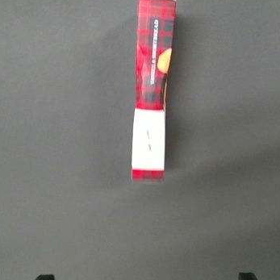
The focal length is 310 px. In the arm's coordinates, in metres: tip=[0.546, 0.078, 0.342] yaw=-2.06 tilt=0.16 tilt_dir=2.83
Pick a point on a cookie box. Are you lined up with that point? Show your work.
Cookie box: at (151, 89)
Where the gripper would land: (150, 156)
Offset right in the picture ≈ 0.003 m
Offset up in the picture ≈ 0.080 m
Picture right, in the arm's axes = (cos(yaw), sin(yaw)) = (cos(-2.06), sin(-2.06)) = (-0.470, -0.883)
Picture up, in the arm's axes = (-sin(yaw), cos(yaw)) = (0.883, -0.470)
Move = offset right × picture right + offset up × picture up = 0.003 × (-0.470, -0.883) + 0.080 × (0.883, -0.470) = (0.069, -0.040) m
New position = tip + move = (0.546, 0.078) + (0.069, -0.040) = (0.615, 0.038) m
Distance to move = √(0.069² + (-0.040)²) = 0.080 m
Lined up (within 0.02 m)? 0.080 ≥ 0.02, so no
